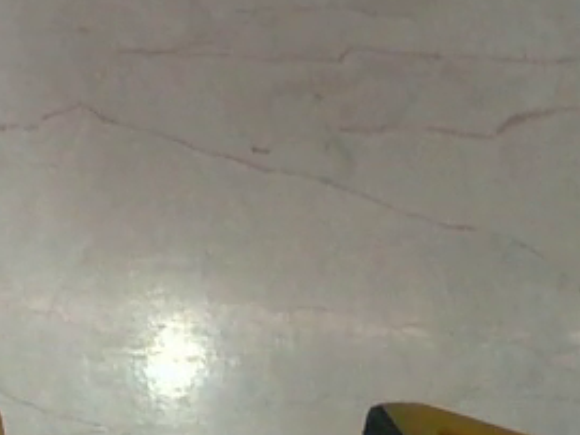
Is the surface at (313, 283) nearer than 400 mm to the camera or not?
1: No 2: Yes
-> 2
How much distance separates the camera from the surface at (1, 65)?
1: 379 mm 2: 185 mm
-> 2
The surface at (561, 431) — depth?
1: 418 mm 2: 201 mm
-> 2
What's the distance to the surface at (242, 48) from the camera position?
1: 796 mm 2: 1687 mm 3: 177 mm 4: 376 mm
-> 3
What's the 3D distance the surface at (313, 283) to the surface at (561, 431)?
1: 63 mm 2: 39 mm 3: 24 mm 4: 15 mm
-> 1
